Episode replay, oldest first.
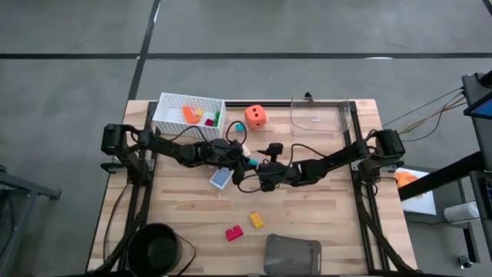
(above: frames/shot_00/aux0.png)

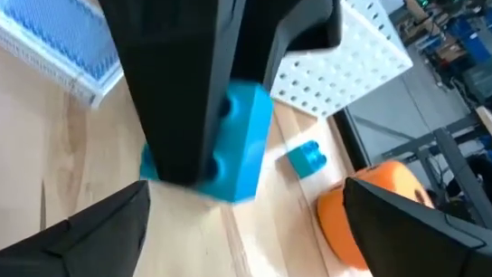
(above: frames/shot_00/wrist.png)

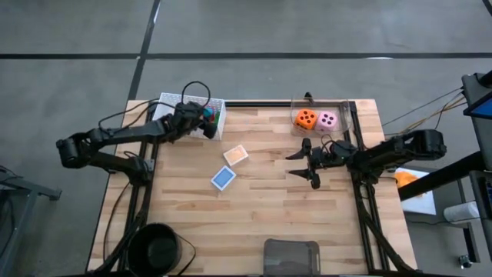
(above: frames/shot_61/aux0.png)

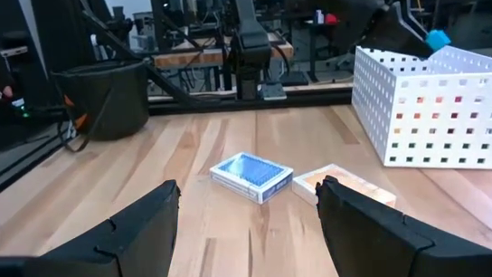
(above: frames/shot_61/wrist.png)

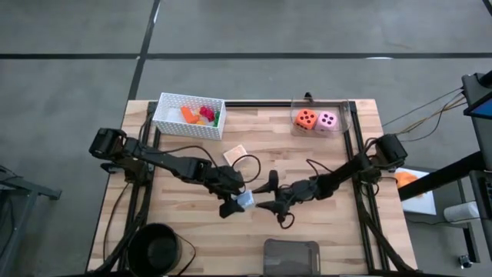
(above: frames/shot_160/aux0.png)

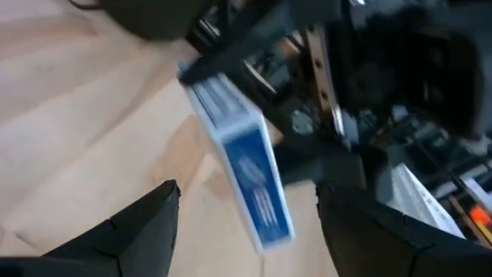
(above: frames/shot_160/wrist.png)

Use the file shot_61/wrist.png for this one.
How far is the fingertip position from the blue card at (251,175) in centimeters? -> around 26.7 cm
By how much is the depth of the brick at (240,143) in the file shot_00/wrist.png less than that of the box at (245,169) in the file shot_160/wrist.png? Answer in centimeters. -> 2.5 cm
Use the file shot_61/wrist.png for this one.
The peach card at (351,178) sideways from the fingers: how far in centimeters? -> right 13.6 cm
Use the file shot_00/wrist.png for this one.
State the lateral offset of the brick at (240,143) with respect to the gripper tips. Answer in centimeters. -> left 0.6 cm
